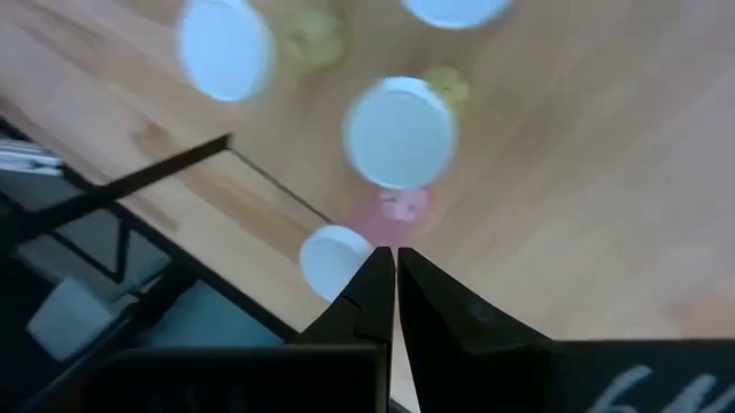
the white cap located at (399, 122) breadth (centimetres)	2.8
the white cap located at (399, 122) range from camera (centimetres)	9.0
